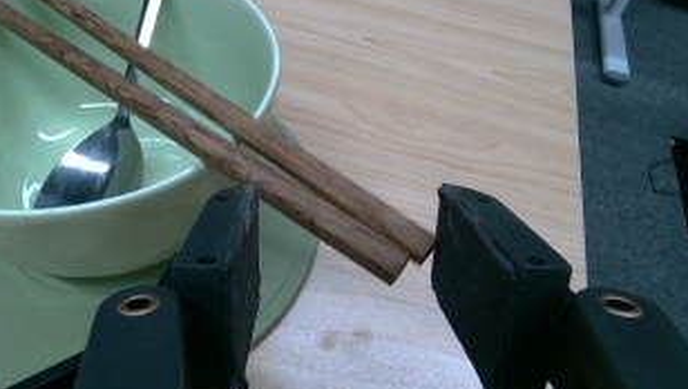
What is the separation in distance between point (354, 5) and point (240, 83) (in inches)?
6.30

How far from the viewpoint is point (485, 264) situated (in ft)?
0.263

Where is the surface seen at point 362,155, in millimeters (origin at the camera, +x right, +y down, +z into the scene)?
(8, -18, 225)

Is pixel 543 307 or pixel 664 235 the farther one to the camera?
pixel 664 235

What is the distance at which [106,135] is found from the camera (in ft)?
0.546

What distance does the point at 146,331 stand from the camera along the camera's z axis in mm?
61

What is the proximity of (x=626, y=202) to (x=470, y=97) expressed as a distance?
3.434ft

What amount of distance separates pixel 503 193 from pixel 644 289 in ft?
3.117

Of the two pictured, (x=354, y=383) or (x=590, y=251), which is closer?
(x=354, y=383)

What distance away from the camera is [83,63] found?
0.136 metres

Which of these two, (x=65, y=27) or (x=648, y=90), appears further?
(x=648, y=90)

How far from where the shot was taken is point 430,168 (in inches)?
8.87

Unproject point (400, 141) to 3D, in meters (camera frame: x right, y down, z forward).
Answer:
(0.027, -0.025, 0.235)

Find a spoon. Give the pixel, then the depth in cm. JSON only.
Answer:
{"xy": [94, 159], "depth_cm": 16.2}

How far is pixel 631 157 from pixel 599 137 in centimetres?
8.6

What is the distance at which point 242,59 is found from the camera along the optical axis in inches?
6.85

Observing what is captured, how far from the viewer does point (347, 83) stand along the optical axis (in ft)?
0.846

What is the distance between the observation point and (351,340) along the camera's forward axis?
16.7 centimetres
